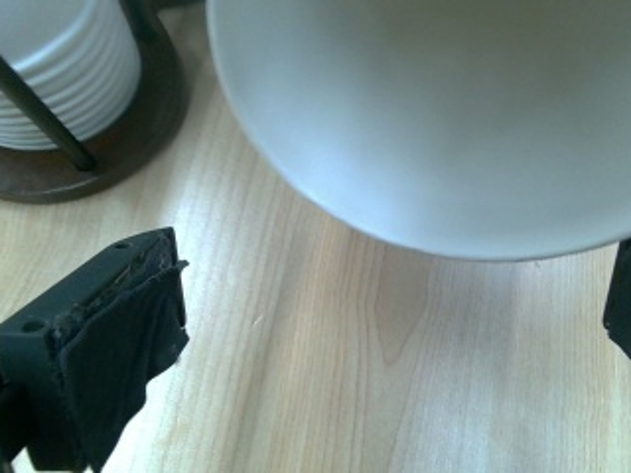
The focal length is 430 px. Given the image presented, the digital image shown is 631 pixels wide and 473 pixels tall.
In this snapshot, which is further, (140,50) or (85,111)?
(140,50)

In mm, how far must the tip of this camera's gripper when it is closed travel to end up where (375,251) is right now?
79

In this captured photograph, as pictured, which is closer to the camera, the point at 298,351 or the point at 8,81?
the point at 8,81

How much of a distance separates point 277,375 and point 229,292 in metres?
0.039

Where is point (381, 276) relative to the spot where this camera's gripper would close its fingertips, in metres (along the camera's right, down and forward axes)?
(0.010, 0.016, 0.076)

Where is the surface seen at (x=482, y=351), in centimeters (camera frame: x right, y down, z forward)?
(7.3, 5.0, 18.1)

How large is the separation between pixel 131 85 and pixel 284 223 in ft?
0.276

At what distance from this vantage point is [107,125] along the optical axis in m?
0.180

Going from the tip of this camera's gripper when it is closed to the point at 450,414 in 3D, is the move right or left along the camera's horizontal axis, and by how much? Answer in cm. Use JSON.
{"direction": "right", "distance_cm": 3.7}

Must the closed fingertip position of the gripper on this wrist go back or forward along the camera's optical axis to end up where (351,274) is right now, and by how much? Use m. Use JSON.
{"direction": "forward", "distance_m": 0.075}

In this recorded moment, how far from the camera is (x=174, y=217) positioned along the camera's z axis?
18.6 cm

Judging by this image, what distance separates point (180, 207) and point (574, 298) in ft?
0.603

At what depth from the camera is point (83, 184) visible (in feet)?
0.577

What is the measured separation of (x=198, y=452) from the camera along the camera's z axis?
16.3 centimetres

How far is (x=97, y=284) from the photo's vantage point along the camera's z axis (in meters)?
0.069

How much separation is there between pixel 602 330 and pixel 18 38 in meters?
0.249

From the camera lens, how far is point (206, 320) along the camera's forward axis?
0.176m

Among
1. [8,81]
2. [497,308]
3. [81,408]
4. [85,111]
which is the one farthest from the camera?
[497,308]

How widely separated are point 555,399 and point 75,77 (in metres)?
0.226

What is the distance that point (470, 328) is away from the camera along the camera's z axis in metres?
0.183

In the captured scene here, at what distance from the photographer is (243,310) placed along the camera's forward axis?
0.178 m

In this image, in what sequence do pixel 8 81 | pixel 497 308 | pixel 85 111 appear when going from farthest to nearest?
pixel 497 308 > pixel 85 111 > pixel 8 81

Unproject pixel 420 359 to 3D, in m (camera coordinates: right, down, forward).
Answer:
(0.045, 0.052, 0.178)

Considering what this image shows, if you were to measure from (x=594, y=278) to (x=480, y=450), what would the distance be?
0.098 m

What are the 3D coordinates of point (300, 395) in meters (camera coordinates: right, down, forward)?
(-0.006, 0.063, 0.171)

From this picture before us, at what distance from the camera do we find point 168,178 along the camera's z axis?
7.50 inches

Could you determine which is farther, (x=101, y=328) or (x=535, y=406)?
(x=535, y=406)
